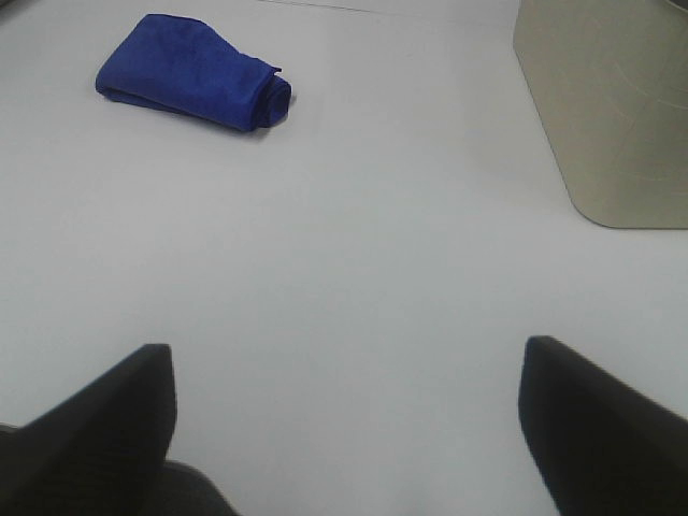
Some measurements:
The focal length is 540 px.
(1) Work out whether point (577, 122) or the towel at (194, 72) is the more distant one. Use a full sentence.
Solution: Out of point (577, 122) and the towel at (194, 72), the one further from the camera is the towel at (194, 72).
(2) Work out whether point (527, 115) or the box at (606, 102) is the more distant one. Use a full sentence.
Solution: Out of point (527, 115) and the box at (606, 102), the one further from the camera is point (527, 115).
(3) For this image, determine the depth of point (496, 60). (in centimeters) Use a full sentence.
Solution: Looking through the camera, point (496, 60) is about 56.1 centimeters away.
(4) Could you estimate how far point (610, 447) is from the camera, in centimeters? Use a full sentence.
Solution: From the lens, point (610, 447) is about 8.6 centimeters away.
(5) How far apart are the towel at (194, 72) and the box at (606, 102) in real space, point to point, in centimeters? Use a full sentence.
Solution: The towel at (194, 72) and the box at (606, 102) are 33.8 centimeters apart.
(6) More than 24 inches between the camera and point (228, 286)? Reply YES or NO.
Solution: NO
